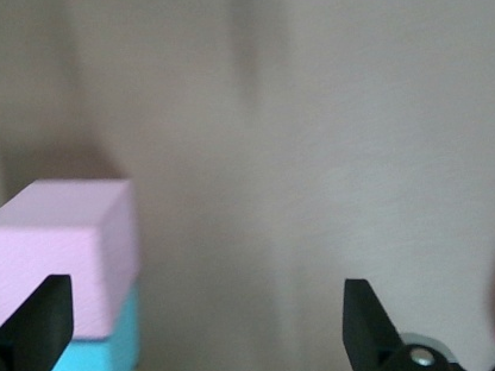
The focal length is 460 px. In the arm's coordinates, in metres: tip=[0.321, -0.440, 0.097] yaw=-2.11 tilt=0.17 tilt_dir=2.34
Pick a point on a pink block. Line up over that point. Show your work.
Pink block: at (63, 226)
Going straight down, the gripper lands at: (228, 189)
Gap right in the image ≈ -0.070 m
Gap up in the image ≈ 0.008 m (as if seen from straight overhead; perspective puts the point's pixel below the landing spot)
Image right, in the arm's axes = (cos(yaw), sin(yaw)) = (cos(-2.11), sin(-2.11)) = (-0.513, -0.858)
Image up, in the arm's axes = (-sin(yaw), cos(yaw)) = (0.858, -0.513)
Move = gap right × image right + gap up × image up = -0.070 × (-0.513, -0.858) + 0.008 × (0.858, -0.513) = (0.043, 0.056) m
Goal = tip + move = (0.321, -0.440) + (0.043, 0.056) = (0.364, -0.384) m
Distance to move = √(0.043² + 0.056²) = 0.071 m
Lined up before moving (within 0.02 m)? 0.071 ≥ 0.02, so no
